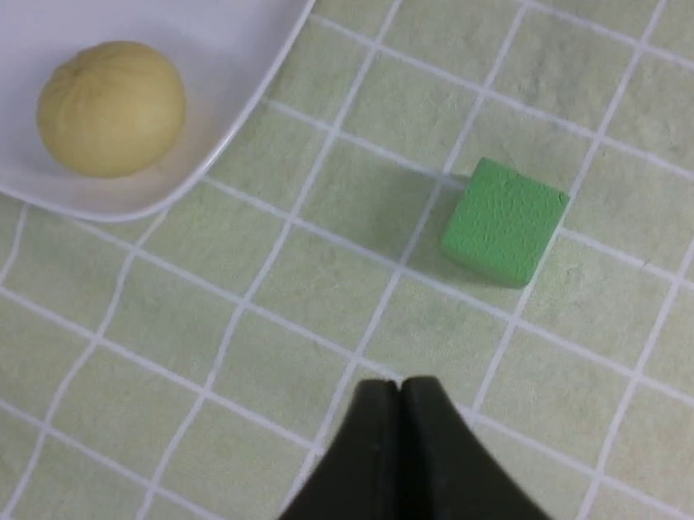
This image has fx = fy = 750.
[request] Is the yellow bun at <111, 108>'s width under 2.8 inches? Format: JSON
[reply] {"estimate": true}
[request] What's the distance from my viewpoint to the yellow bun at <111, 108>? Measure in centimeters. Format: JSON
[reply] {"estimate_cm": 27.1}
